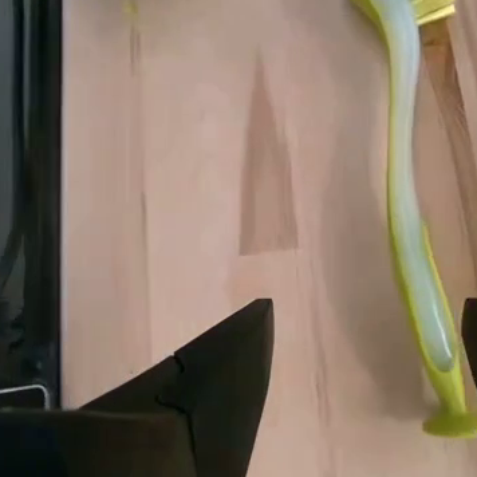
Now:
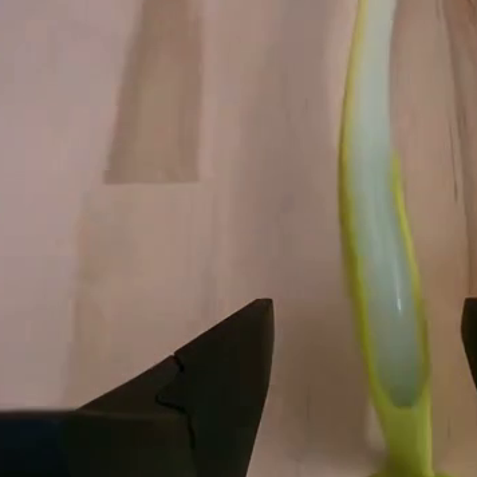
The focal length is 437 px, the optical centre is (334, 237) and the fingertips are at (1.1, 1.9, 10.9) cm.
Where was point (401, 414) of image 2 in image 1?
[444, 376]
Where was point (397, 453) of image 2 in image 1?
[444, 400]
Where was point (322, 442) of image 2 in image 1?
[396, 400]
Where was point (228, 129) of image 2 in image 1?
[313, 212]
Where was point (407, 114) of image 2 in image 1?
[427, 193]
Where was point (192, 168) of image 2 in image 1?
[294, 240]
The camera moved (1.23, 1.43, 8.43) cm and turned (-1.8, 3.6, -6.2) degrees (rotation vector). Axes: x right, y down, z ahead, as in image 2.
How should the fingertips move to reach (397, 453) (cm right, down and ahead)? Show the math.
Same point in image 1: (444, 400)
Lens distortion: small
Corrected for the turn = (444, 400) rotated by (1.8, -3.6, 6.2) degrees = (397, 392)
Shift in y = 392 − 453 = -61 px
Pixels from centre = 392 − 237 = 155 px
Depth = (focal length × move down − pixels from centre × move ahead) ÷ shift = (437 × 1.43 − 155 × 8.43) ÷ (-61) = (624.91 − 1306.65) ÷ (-61) = -681.74 ÷ (-61) = 11.2 cm
Right of the camera = (x − centre x) × depth ÷ focal length = (397 − 334) × 11.2 ÷ 437 = 1.6 cm
Down from the camera = (y − centre y) × depth ÷ focal length = (453 − 237) × 11.2 ÷ 437 = 5.5 cm
Offset = (right, down, depth) − fingertips = (1.6, 5.5, 11.2) − (1.1, 1.9, 10.9) = (0.5, 3.6, 0.3) cm
Between the fingers? no
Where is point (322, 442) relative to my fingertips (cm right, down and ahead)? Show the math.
Same point in image 1: (396, 400)
Lens distortion: small
Corrected for the turn = (396, 400) rotated by (1.8, -3.6, 6.2) degrees = (351, 388)
Shift in y = 388 − 442 = -54 px
Pixels from centre = 388 − 237 = 151 px
Depth = (focal length × move down − pixels from centre × move ahead) ÷ shift = (437 × 1.43 − 151 × 8.43) ÷ (-54) = (624.91 − 1272.93) ÷ (-54) = -648.02 ÷ (-54) = 12.0 cm
Right of the camera = (x − centre x) × depth ÷ focal length = (322 − 334) × 12.0 ÷ 437 = -0.3 cm
Down from the camera = (y − centre y) × depth ÷ focal length = (442 − 237) × 12.0 ÷ 437 = 5.6 cm
Offset = (right, down, depth) − fingertips = (-0.3, 5.6, 12.0) − (1.1, 1.9, 10.9) = (-1.4, 3.7, 1.1) cm
Between the fingers? no
